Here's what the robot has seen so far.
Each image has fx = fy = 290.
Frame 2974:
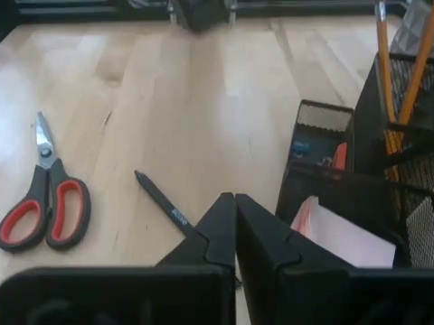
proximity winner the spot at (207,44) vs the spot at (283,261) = spot at (283,261)
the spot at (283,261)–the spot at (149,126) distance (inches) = 12
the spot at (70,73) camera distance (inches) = 16
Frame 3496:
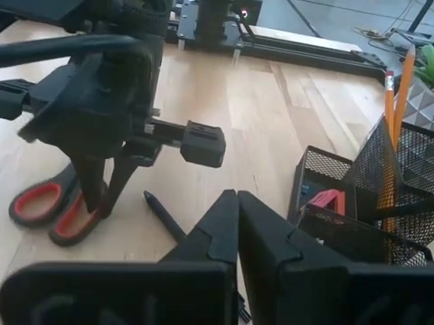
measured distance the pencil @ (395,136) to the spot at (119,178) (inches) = 10
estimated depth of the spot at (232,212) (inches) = 3
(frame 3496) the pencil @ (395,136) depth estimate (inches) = 11
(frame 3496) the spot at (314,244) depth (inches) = 3
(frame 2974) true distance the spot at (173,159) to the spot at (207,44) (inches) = 10
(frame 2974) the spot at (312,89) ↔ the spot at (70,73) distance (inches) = 13
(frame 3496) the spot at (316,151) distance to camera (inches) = 13
